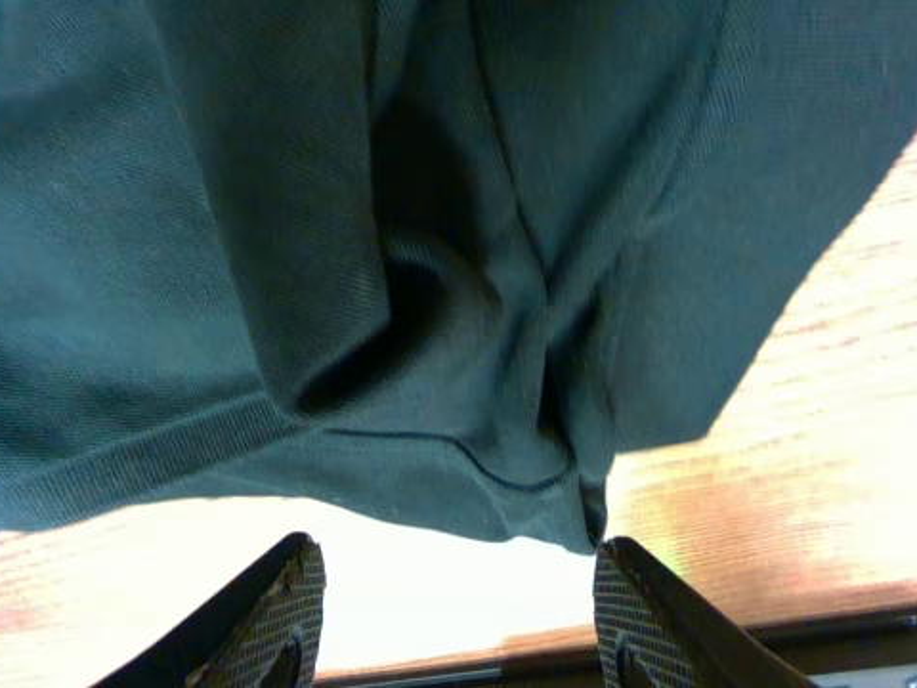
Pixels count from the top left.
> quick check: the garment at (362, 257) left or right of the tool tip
left
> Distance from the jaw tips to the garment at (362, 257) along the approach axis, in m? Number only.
0.038
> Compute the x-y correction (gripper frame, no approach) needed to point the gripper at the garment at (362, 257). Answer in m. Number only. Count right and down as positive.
-0.017, -0.038
